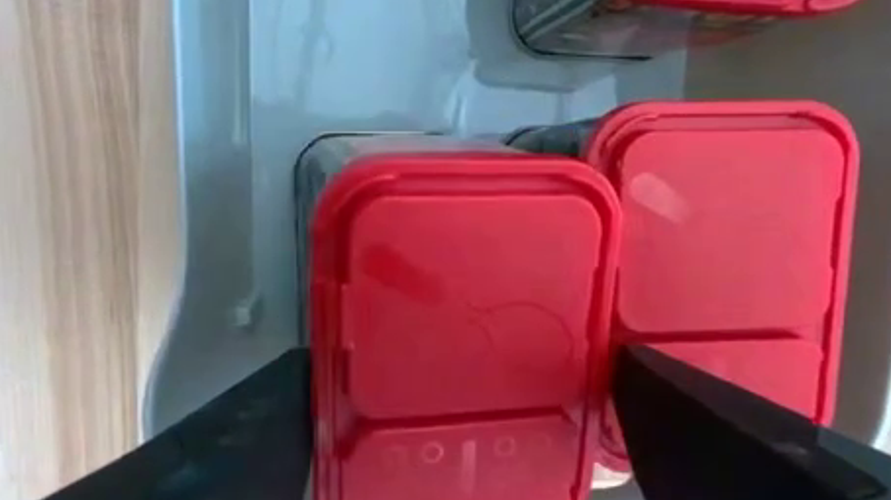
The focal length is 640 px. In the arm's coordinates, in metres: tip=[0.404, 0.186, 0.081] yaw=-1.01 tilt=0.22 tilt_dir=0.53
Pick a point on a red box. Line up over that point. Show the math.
Red box: at (464, 257)
Going straight down, the gripper lands at: (463, 382)
Offset right in the image ≈ -0.001 m
Offset up in the image ≈ 0.022 m
Image right, in the arm's axes = (cos(yaw), sin(yaw)) = (cos(-1.01), sin(-1.01)) = (0.532, -0.847)
Image up, in the arm's axes = (-sin(yaw), cos(yaw)) = (0.847, 0.532)
Move = offset right × image right + offset up × image up = -0.001 × (0.532, -0.847) + 0.022 × (0.847, 0.532) = (0.018, 0.013) m
Target = tip + move = (0.404, 0.186) + (0.018, 0.013) = (0.422, 0.199) m
Length of the move = √(0.018² + 0.013²) = 0.022 m
Lined up before moving (within 0.02 m)? 0.022 ≥ 0.02, so no
